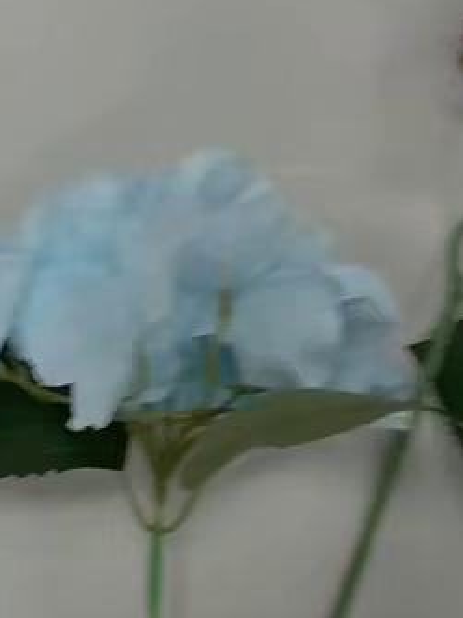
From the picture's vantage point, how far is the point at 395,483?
30.3 centimetres

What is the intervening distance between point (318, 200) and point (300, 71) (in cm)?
5.1

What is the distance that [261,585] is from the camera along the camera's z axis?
0.289m

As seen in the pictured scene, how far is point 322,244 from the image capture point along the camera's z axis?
286 mm

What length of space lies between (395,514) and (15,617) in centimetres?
15.5

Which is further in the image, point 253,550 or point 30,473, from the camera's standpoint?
point 253,550

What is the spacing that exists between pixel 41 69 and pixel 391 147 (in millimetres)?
140

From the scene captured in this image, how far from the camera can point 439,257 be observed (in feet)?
1.002

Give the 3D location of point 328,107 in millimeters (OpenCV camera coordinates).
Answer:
(38, -80, 291)

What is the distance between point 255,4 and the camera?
28.3cm

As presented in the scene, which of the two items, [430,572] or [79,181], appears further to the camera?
[430,572]

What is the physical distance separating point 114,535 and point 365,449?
106 millimetres

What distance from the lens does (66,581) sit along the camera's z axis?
0.270m

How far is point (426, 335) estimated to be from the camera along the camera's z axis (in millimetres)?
304

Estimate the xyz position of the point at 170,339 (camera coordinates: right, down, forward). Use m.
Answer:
(-0.020, 0.010, 0.242)

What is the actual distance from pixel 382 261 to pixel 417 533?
11.5 cm

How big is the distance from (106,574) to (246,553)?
0.055 metres

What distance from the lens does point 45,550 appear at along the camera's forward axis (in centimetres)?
26.8

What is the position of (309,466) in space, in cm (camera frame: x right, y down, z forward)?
(3.1, 6.3, 29.3)

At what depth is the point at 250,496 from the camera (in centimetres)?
28.7

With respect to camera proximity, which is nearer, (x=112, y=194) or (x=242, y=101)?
(x=112, y=194)
